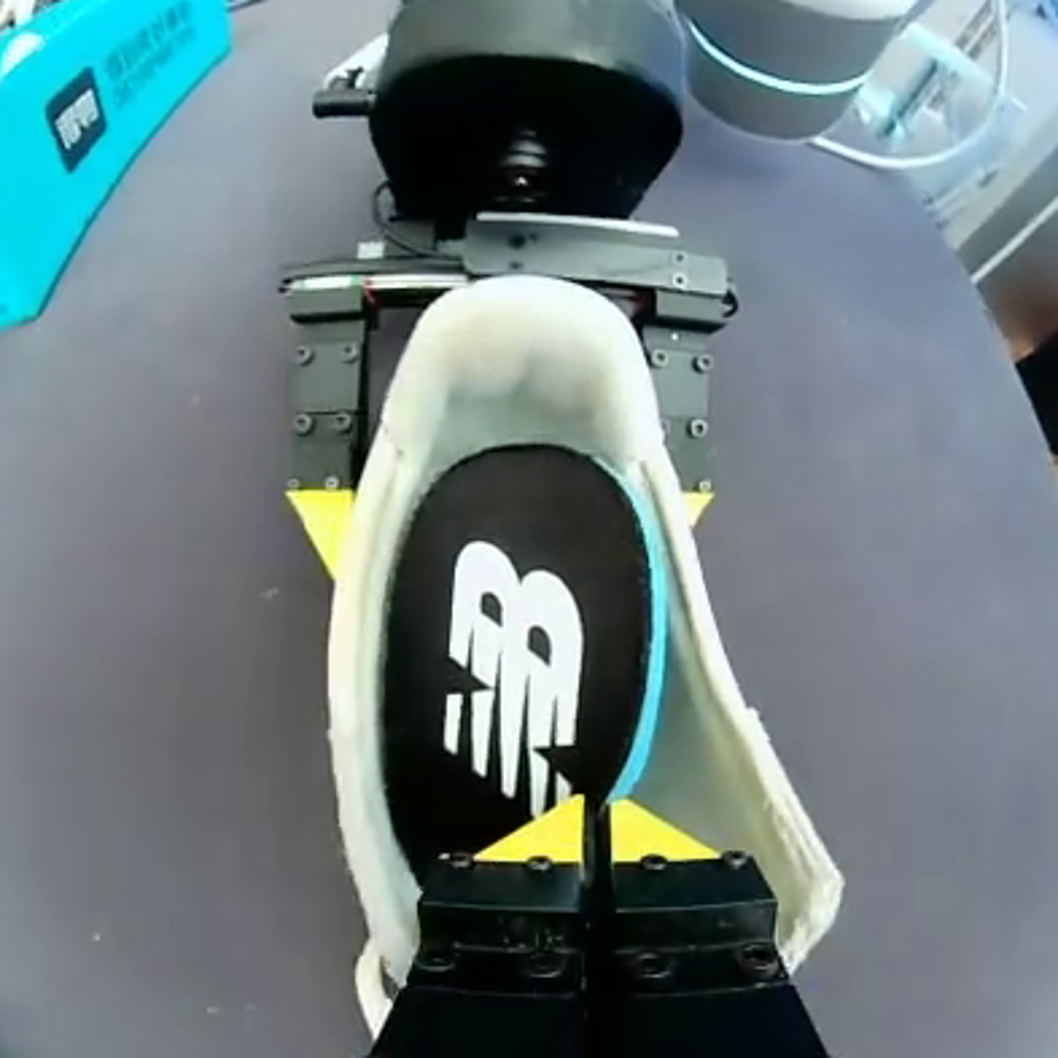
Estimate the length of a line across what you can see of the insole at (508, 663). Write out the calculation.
Physical span ~ 5.4 cm
Edge pixels: (386, 656), (663, 674)
Span in the image = sqrt((663 - 386)**2 + (674 - 656)**2) = 278 px
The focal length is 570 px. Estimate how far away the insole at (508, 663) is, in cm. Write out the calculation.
Distance from the camera = focal length * physical span / span in the image = 570 * 5.4 / 278 = 11.1 cm
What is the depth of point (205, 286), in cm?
19.3
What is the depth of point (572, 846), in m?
0.09
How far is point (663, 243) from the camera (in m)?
0.14
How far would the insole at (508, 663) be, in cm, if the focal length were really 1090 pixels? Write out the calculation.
Distance from the camera = focal length * physical span / span in the image = 1090 * 5.4 / 278 = 21.2 cm
